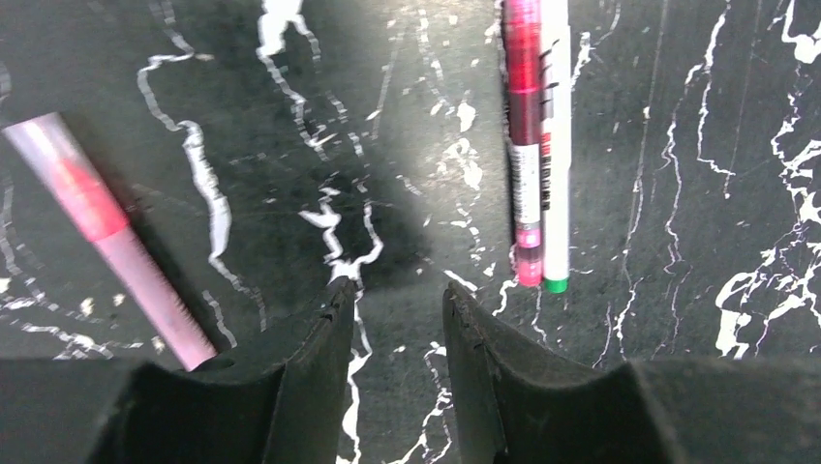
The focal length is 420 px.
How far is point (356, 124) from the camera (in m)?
0.140
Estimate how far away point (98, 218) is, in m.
0.132
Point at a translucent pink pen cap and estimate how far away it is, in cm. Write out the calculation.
Pixel: (41, 137)
Edges: (50, 190), (87, 160)
Apparent span = sqrt((87 - 50)^2 + (190 - 160)^2) = 48 px
Actual span: about 1.4 cm
Distance = focal length * actual span / apparent span = 420 * 1.4 / 48 = 12.2 cm
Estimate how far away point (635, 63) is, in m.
0.145
